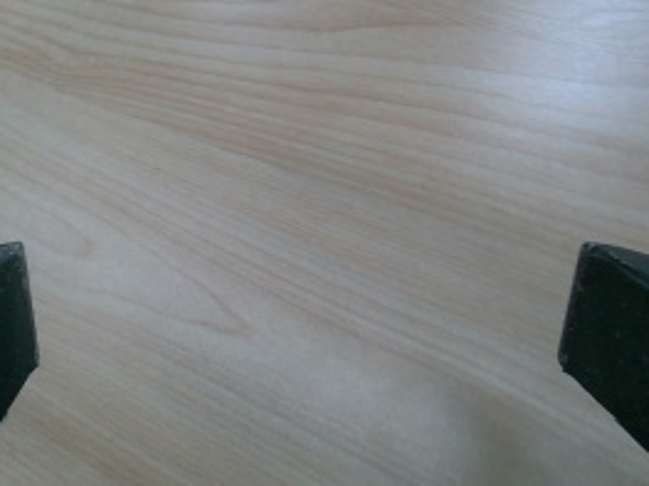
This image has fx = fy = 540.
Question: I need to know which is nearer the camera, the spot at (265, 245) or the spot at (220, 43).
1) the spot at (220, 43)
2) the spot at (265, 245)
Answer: 2

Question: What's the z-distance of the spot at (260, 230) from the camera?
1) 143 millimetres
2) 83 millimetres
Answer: 1

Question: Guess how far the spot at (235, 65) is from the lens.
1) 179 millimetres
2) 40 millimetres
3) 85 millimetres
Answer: 1

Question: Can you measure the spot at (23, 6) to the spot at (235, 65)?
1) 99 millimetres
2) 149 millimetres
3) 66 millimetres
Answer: 1

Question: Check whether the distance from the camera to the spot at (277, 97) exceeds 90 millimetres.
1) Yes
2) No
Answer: 1

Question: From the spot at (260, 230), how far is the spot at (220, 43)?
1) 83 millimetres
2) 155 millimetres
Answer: 1

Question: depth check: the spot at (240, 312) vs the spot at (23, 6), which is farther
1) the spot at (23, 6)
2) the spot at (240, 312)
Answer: 1

